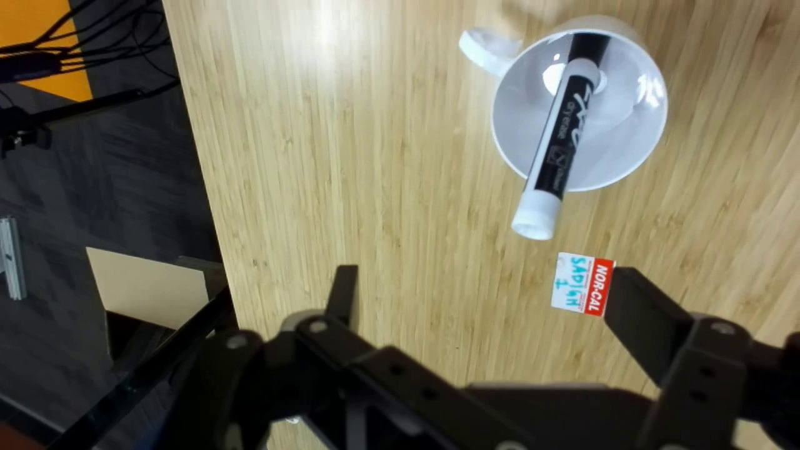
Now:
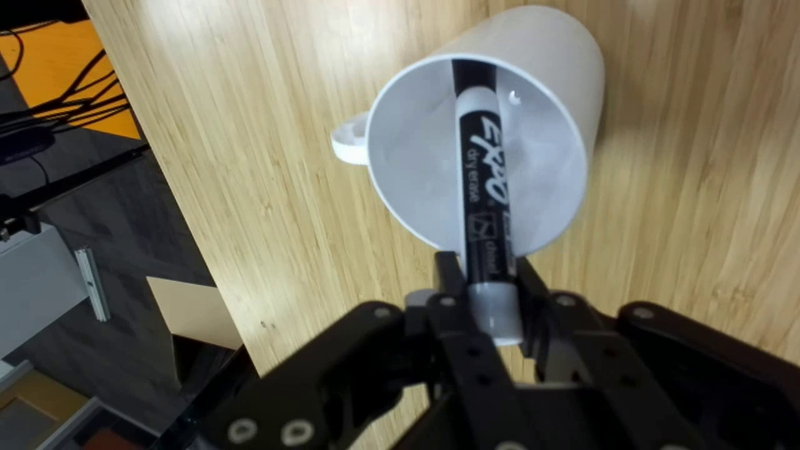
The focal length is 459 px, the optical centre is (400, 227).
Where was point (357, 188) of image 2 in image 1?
[380, 125]
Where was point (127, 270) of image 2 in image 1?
[54, 245]
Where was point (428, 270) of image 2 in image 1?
[429, 203]
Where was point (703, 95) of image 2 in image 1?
[663, 62]
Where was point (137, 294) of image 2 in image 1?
[62, 271]
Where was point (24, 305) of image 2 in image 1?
out of view
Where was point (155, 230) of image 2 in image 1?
[95, 203]
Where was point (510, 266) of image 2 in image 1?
moved
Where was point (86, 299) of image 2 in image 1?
[2, 273]
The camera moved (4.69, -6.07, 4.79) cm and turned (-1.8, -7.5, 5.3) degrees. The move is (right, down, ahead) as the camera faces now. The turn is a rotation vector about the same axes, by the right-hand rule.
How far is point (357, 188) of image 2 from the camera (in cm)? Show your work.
Match in image 1: (380, 125)
Lens distortion: small
Without the rotation = (380, 125) rotated by (1.8, 7.5, -5.3) degrees = (430, 109)
Parallax in y = 109 - 188 = -79 px
Pixels from centre = 109 - 227 = -118 px
Depth = (focal length · move down - pixels from centre · move ahead) / parallax = (459 · (-6.07) - (-118) · 4.79) / (-79) = (-2786.13 - (-565.22)) / (-79) = -2220.91 / (-79) = 28.1 cm
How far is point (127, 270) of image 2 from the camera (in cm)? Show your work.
Match in image 1: (54, 245)
Lens distortion: small
Without the rotation = (54, 245) rotated by (1.8, 7.5, -5.3) degrees = (143, 256)
Parallax in x = 143 - 127 = 16 px
Pixels from centre = 143 - 400 = -257 px
Depth = (focal length · move right - pixels from centre · move ahead) / parallax = (459 · 4.69 - (-257) · 4.79) / 16 = (2152.71 - (-1231.03)) / 16 = 3383.74 / 16 = 211.5 cm
